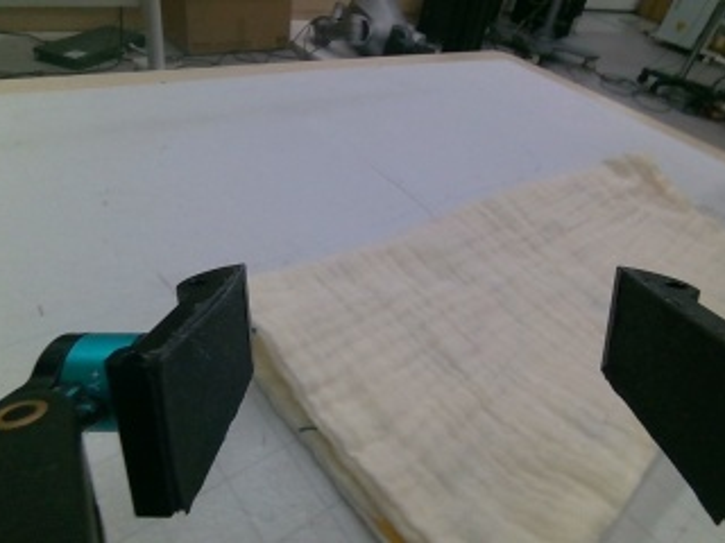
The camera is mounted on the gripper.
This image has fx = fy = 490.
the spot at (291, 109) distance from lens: 35.4 cm
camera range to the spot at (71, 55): 185.2 cm
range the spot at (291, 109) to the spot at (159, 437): 32.0 cm
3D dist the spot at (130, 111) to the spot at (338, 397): 24.1 cm
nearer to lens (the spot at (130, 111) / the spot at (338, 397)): The spot at (338, 397)
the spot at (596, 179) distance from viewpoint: 34.7 cm
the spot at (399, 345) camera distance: 19.7 cm
